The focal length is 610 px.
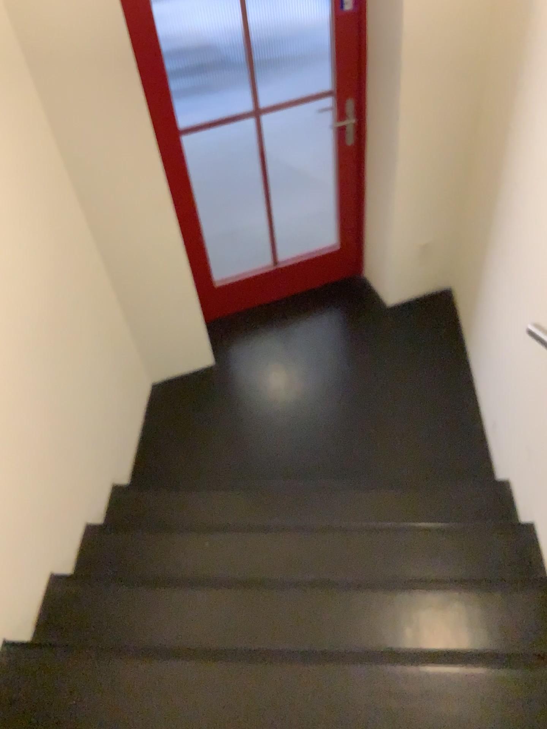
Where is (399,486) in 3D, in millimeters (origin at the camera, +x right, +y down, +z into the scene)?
(522, 522, 2580)

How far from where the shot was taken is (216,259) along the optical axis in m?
4.02

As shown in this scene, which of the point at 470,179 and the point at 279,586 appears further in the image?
the point at 470,179

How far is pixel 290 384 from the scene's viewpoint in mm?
3182

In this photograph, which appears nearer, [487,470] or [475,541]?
[475,541]

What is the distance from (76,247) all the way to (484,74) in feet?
6.04

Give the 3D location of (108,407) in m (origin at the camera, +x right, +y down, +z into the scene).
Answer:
(-0.72, 0.19, 2.68)

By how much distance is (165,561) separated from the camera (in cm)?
219

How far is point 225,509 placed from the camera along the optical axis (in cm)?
252

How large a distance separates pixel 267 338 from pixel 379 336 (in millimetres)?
610

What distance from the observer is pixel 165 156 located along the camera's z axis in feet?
8.25

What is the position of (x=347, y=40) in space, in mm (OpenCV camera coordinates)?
(307, -1356, 2582)

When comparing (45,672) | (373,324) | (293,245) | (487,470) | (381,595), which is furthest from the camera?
(293,245)

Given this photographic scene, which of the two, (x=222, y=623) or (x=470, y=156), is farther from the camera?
(x=470, y=156)

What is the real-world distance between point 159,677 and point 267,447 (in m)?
1.37

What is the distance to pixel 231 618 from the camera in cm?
189

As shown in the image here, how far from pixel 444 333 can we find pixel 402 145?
1.04 m

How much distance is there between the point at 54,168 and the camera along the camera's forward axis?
2205 mm

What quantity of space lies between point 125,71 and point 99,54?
0.10 m

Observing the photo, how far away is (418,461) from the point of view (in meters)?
2.74

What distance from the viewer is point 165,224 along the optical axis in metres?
2.63

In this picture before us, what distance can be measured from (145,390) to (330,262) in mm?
1279

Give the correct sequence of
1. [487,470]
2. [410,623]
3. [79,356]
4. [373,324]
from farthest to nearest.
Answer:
[373,324]
[487,470]
[79,356]
[410,623]
